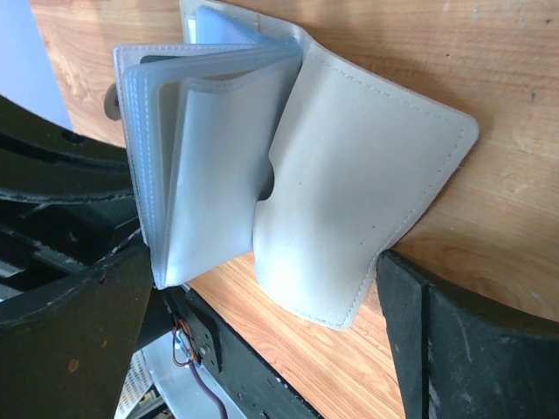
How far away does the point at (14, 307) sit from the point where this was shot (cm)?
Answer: 8.4 cm
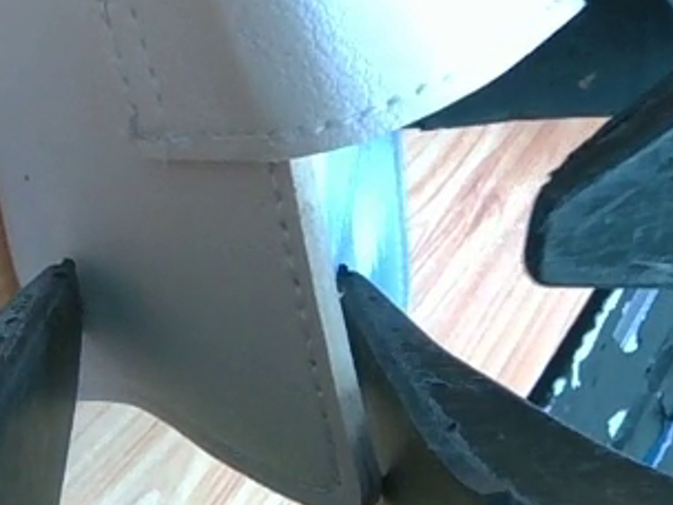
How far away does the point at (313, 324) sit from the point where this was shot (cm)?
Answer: 11.0 cm
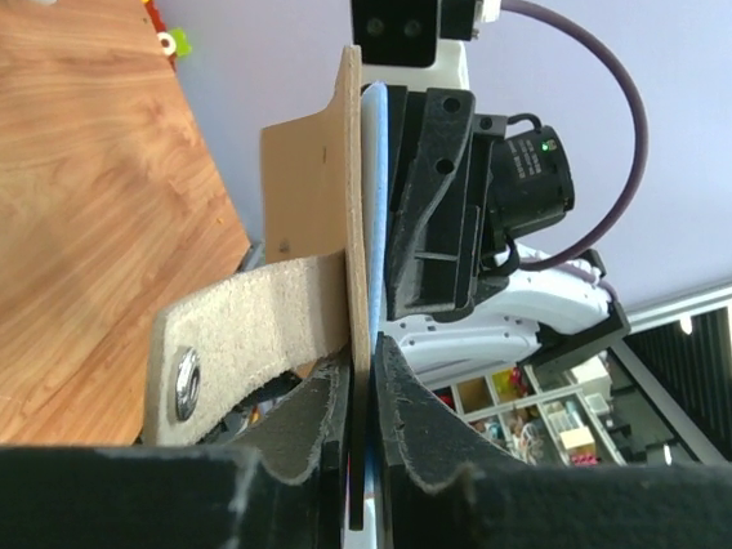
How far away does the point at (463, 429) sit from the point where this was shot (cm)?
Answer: 8.5 cm
